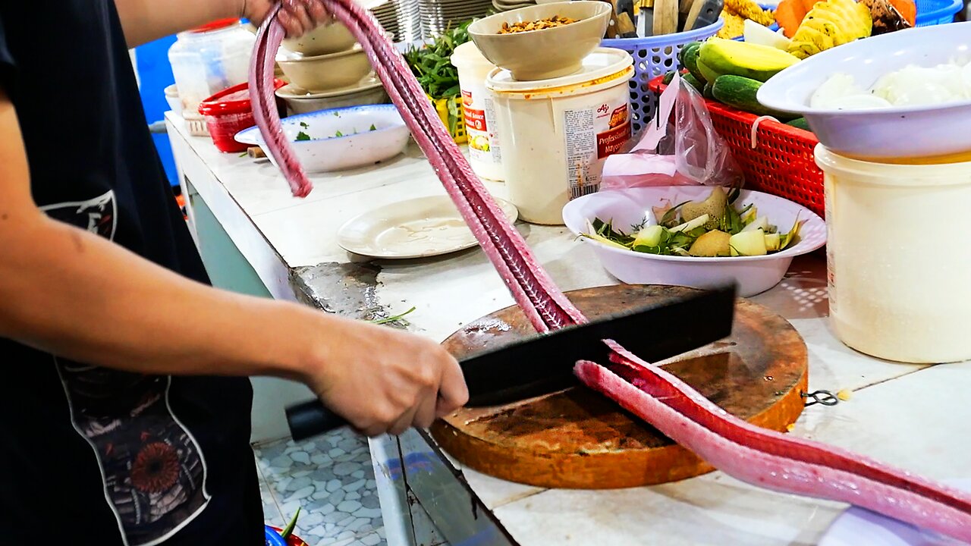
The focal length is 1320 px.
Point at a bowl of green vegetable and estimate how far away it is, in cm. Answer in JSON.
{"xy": [696, 234], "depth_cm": 133.2}
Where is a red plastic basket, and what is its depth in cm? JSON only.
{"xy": [768, 155], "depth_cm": 135.4}
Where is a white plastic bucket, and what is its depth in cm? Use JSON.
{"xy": [561, 131], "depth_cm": 145.6}
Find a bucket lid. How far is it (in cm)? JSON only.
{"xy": [585, 75], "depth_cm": 143.6}
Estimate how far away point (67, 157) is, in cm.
97.8
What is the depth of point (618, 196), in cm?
141.5
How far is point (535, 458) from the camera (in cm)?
104.0
